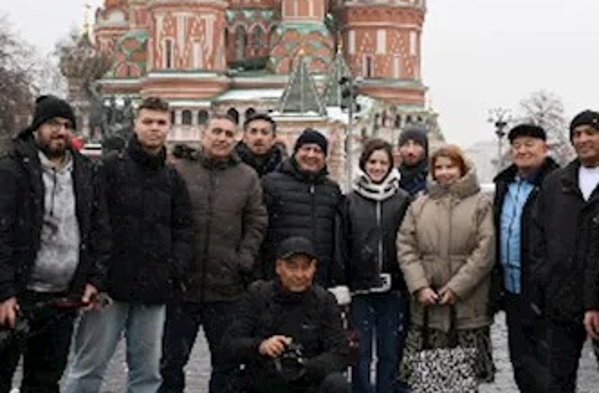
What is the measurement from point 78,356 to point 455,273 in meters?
2.16

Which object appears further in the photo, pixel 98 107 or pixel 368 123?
pixel 368 123

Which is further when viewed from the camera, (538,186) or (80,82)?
(80,82)

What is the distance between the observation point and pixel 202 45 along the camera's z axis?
57.7 meters

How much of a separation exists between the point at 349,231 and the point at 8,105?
1866 inches

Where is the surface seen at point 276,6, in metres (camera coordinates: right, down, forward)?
(-1.14, -9.61, 61.63)

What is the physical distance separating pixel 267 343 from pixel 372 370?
181cm

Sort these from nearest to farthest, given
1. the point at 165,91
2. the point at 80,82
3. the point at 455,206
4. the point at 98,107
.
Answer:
the point at 455,206 → the point at 98,107 → the point at 165,91 → the point at 80,82

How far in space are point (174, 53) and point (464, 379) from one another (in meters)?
51.8

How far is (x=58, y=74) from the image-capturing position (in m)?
67.4

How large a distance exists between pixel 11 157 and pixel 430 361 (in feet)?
8.50

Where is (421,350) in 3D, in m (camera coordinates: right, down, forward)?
(0.69, 0.87, 7.05)

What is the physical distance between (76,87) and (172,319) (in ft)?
216

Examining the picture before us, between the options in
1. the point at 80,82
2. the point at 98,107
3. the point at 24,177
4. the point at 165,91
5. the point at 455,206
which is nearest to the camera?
the point at 24,177

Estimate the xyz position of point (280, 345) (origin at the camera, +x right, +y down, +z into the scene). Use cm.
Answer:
(-10, 78, 648)

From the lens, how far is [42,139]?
6.13m

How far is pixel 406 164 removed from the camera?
7.86m

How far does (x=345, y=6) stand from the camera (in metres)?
62.4

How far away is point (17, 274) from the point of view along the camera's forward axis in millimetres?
5912

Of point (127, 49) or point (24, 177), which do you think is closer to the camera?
point (24, 177)

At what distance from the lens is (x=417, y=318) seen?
282 inches

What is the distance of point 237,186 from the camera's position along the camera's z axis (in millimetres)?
7145

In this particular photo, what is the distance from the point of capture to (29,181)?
19.6 feet
